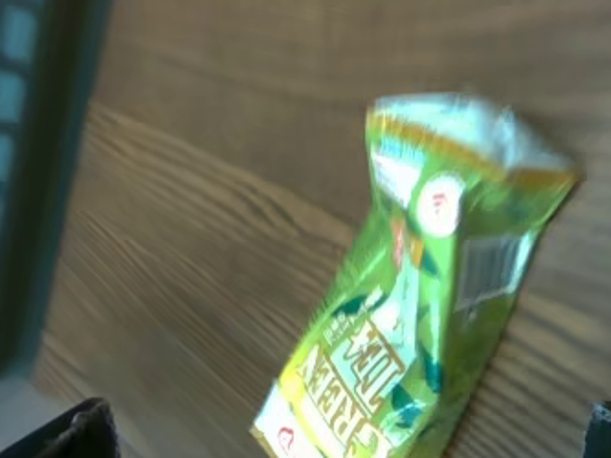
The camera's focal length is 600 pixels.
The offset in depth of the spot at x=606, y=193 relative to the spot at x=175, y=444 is -149 mm.
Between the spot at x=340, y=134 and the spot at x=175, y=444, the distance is 185 mm.
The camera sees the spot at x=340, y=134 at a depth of 239 mm.
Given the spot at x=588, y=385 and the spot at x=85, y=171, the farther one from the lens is the spot at x=85, y=171.
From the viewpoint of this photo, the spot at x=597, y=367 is 166 mm away.
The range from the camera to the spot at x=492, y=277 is 165 mm.
